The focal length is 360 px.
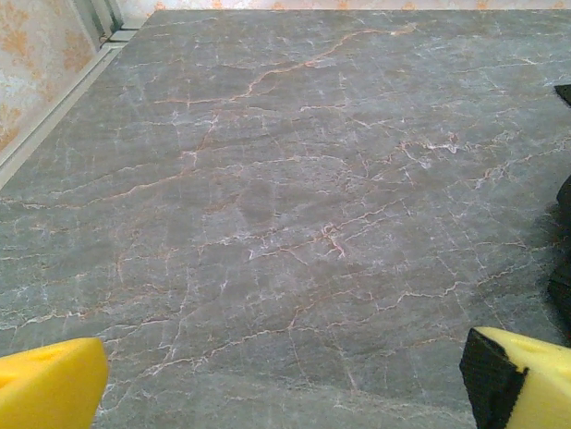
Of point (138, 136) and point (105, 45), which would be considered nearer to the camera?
point (138, 136)

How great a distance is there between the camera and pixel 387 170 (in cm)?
23.1

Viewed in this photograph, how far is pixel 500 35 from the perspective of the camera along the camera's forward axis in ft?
1.086

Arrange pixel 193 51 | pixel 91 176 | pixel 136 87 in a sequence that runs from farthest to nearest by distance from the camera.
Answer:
pixel 193 51 > pixel 136 87 > pixel 91 176

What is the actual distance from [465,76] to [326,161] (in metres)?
0.150

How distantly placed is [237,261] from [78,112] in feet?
0.682

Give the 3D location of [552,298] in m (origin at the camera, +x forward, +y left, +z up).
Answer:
(0.170, -0.125, -0.039)

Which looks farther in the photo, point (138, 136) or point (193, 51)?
point (193, 51)

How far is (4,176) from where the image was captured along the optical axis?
261 mm

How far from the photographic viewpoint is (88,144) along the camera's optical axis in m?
0.267

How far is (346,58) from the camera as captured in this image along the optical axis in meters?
0.321

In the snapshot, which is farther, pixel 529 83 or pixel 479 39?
pixel 479 39

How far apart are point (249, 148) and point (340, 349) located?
5.82 inches

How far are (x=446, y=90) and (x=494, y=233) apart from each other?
13.7 centimetres

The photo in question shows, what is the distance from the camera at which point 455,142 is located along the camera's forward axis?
0.244 meters

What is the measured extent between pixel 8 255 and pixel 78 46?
31.5 cm

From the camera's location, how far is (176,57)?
34.2cm

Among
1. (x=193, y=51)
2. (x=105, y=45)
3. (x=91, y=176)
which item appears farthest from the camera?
(x=105, y=45)

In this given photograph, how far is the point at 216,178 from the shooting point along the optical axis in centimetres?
23.5

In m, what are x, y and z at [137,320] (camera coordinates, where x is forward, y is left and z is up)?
(0.177, 0.073, -0.052)

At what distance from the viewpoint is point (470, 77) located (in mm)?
292

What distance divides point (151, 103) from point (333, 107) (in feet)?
0.485

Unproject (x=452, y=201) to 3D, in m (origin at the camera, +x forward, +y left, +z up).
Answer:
(0.213, -0.097, 0.008)
